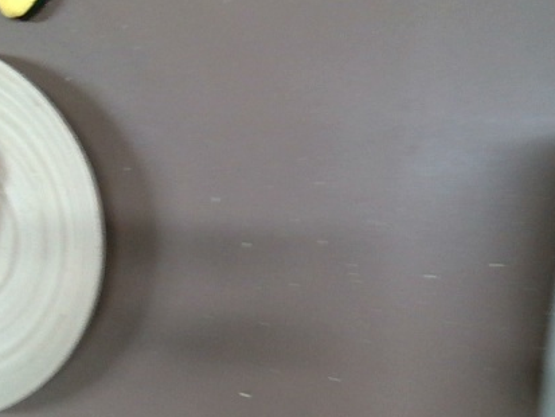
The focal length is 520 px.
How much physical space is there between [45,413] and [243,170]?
0.274m

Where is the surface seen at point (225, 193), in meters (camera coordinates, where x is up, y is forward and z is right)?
(0.011, 0.409, -0.041)

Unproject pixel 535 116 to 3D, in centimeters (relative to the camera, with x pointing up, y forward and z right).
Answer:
(6.5, 37.3, 18.4)

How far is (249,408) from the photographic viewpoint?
409 millimetres

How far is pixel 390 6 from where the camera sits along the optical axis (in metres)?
0.387

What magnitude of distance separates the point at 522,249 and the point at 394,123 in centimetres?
13.2

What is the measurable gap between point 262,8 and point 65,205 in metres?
0.209

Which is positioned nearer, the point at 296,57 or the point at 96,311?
the point at 296,57

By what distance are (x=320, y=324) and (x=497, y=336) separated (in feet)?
0.438

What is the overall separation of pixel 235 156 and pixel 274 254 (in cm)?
8.1

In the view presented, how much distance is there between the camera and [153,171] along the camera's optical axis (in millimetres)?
418

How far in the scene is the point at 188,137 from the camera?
413 mm

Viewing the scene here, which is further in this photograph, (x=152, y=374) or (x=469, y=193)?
(x=152, y=374)

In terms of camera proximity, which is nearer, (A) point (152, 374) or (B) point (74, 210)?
(B) point (74, 210)

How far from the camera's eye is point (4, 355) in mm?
414

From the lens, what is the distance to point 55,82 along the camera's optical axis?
0.429 m

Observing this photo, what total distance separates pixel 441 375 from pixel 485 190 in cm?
14.4

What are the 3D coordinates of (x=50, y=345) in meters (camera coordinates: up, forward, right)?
(-0.107, 0.401, -0.178)

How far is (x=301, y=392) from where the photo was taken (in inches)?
15.83

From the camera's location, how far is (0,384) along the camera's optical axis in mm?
411

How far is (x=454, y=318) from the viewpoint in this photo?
383mm
